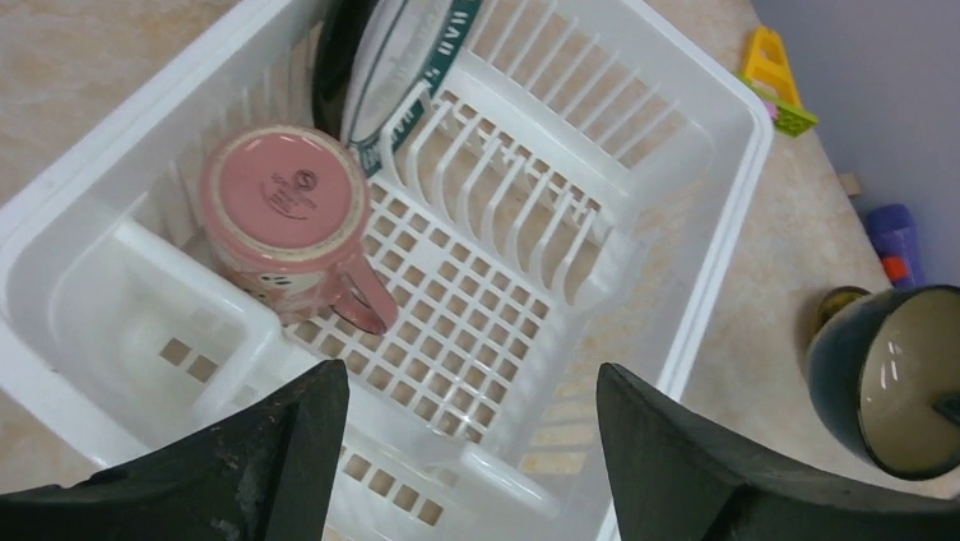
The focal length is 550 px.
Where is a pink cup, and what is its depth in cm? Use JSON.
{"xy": [284, 190], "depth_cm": 28.5}
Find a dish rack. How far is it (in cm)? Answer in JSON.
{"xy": [565, 184], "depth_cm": 49.9}
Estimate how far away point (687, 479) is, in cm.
8.6
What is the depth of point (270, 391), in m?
0.327
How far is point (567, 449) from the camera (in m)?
0.340
